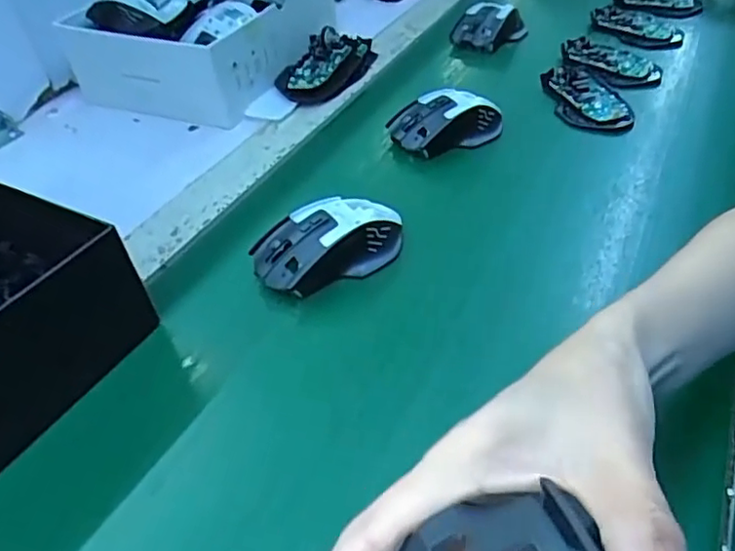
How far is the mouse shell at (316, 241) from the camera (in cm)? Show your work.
Edges: (253, 268), (401, 219)
True size ≈ 11.6 cm
Apparent size = √((401 − 253)² + (268 − 219)²) = 156 px
Focal length ≈ 620 px
Depth = focal length × true size ÷ apparent size = 620 × 11.6 ÷ 156 = 46.1 cm
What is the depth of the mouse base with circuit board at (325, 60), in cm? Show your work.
Edges: (353, 36), (297, 104)
True size ≈ 10.1 cm
Apparent size = √((353 − 297)² + (104 − 36)²) = 88 px
Depth = focal length × true size ÷ apparent size = 620 × 10.1 ÷ 88 = 71.2 cm
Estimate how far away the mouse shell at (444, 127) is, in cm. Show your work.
Edges: (388, 133), (500, 108)
True size ≈ 11.0 cm
Apparent size = √((500 − 388)² + (133 − 108)²) = 115 px
Depth = focal length × true size ÷ apparent size = 620 × 11.0 ÷ 115 = 59.3 cm
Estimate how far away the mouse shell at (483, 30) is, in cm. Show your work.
Edges: (450, 32), (527, 32)
True size ≈ 9.7 cm
Apparent size = 527 − 450 = 77 px
Depth = focal length × true size ÷ apparent size = 620 × 9.7 ÷ 77 = 78.1 cm
